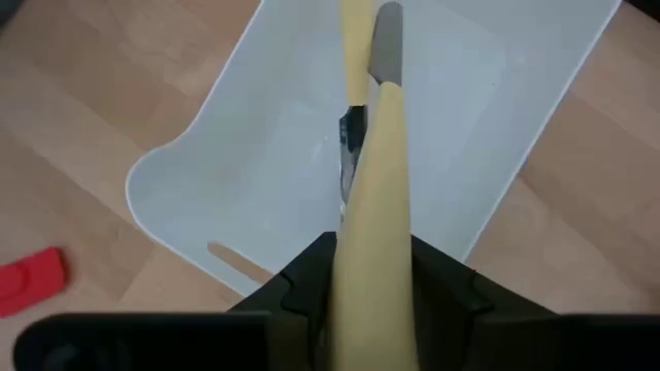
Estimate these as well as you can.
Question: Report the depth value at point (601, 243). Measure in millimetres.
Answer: Somewhere near 201 mm.

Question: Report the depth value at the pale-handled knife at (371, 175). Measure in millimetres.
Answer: Somewhere near 83 mm.

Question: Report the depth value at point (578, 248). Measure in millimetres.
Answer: Somewhere near 202 mm.

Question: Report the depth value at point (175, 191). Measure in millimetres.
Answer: Somewhere near 228 mm.

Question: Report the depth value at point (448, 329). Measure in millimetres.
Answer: Somewhere near 68 mm.

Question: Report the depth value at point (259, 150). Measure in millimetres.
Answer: Somewhere near 220 mm.

